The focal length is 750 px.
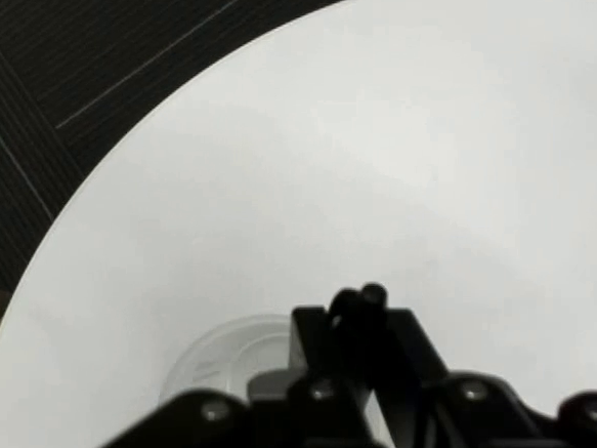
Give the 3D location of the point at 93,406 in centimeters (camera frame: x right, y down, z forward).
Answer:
(-11.3, 10.1, 40.1)

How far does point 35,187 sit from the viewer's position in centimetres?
112.5

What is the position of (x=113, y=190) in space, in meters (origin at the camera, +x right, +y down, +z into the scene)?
(-0.103, -0.019, 0.410)

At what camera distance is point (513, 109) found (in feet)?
1.34

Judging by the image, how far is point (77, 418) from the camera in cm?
40.0

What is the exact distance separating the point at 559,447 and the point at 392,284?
0.976 feet

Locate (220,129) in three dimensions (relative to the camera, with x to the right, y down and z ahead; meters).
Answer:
(-0.043, -0.051, 0.412)

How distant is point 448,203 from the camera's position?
1.331ft

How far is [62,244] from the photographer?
0.41m

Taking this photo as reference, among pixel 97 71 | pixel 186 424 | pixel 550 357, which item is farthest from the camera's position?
pixel 97 71

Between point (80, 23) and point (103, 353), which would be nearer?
point (103, 353)

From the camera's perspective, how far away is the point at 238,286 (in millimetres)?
405

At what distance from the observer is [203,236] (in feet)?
1.34

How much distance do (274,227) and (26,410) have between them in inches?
6.78

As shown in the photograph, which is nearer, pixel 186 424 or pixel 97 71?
pixel 186 424

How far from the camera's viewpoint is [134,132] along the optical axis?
412mm

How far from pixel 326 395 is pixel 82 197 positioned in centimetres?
31.4

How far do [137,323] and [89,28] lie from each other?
85.0 cm

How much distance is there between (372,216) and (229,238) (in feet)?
0.25

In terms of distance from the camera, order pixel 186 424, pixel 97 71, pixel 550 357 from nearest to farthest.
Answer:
pixel 186 424 → pixel 550 357 → pixel 97 71

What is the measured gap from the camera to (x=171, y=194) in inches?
16.13

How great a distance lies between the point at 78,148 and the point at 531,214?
0.86m
